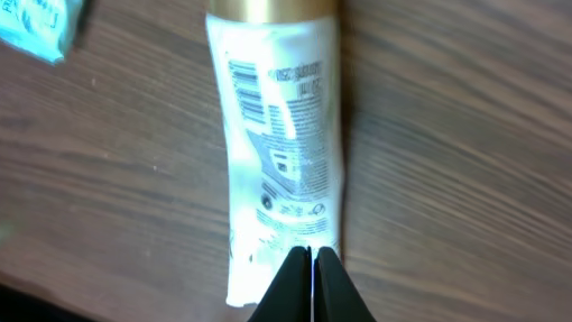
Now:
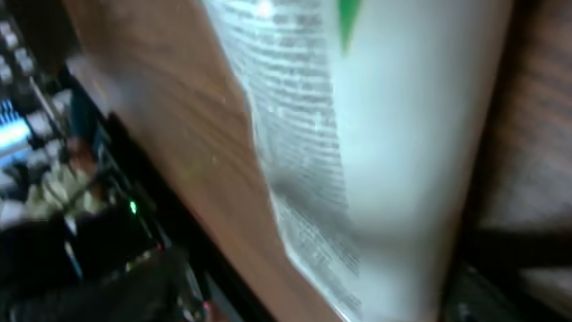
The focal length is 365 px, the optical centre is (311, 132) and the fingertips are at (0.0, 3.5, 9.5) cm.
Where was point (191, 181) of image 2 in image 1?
[10, 241]
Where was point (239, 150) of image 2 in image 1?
[123, 192]
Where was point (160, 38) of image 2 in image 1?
[13, 113]
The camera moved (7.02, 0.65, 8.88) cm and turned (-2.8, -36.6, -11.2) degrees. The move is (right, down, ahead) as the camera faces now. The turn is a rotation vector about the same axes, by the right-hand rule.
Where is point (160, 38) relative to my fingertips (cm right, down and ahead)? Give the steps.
In image 1: (13, 113)
Lens distortion: small
Without the rotation = (13, 113) rotated by (2.8, 36.6, 11.2) degrees = (301, 76)
Shift in x = 301 - 160 = 141 px
Pixels from centre = 301 - 311 = -10 px
Depth = (focal length * move right - pixels from centre * move ahead) / shift = (365 * 7.02 - (-10) * 8.88) / 141 = (2562.3 - (-88.8)) / 141 = 2651.1 / 141 = 18.8 cm
Right of the camera = (x - centre x) * depth / focal length = (160 - 311) * 18.8 / 365 = -7.8 cm
Down from the camera = (y - centre y) * depth / focal length = (38 - 132) * 18.8 / 365 = -4.8 cm
From the fingertips = (right, down, depth) - fingertips = (-7.8, -4.8, 18.8) - (0.0, 3.5, 9.5) = (-7.8, -8.3, 9.3) cm
Is that point where the fingertips would close? no
